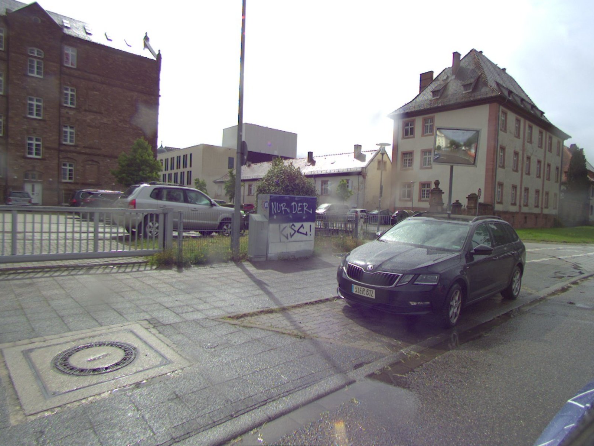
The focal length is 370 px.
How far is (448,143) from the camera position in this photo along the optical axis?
37.2 meters

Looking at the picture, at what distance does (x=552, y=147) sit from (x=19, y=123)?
58989 mm

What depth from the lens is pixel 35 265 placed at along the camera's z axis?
6760 mm

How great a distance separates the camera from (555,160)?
46.6 meters

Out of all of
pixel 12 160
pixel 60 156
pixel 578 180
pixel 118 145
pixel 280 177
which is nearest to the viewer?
pixel 280 177

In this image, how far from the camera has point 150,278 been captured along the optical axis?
6.46 m

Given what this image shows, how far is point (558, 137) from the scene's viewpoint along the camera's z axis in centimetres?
4695

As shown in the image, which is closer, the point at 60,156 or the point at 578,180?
the point at 60,156

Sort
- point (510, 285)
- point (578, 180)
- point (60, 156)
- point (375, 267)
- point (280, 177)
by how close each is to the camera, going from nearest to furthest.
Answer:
point (375, 267)
point (510, 285)
point (280, 177)
point (60, 156)
point (578, 180)

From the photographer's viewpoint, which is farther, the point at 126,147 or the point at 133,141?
the point at 126,147

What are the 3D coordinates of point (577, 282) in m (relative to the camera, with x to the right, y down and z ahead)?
(6.51, 1.33, 8.84)

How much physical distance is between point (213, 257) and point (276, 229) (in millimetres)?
1767

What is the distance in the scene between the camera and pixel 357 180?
150 ft

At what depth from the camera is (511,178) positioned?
121 feet

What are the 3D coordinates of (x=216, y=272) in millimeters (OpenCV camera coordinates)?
(-1588, 948, 7248)

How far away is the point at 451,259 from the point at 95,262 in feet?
22.1

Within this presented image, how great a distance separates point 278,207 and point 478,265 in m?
5.22

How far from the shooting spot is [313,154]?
56155 mm

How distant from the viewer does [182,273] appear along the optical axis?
23.3 feet

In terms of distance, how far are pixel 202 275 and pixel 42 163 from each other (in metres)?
37.8

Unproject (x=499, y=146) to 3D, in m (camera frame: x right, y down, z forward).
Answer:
(18.66, -6.75, 34.61)

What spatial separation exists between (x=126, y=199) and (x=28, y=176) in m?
32.7

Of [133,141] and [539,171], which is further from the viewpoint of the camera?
[539,171]
